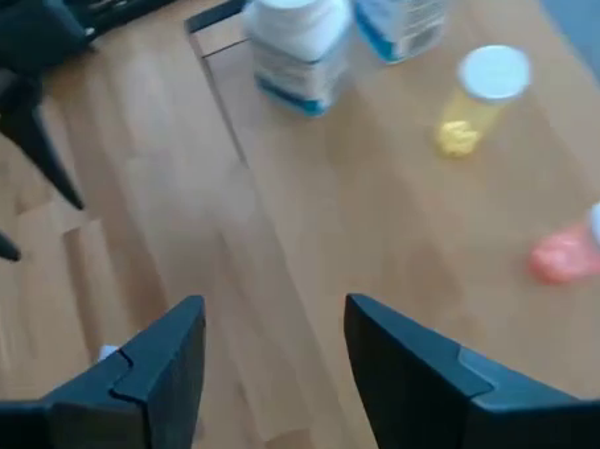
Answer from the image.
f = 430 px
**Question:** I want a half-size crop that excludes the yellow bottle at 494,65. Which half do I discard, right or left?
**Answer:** right

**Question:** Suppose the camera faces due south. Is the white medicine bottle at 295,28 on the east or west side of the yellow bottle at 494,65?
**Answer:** east

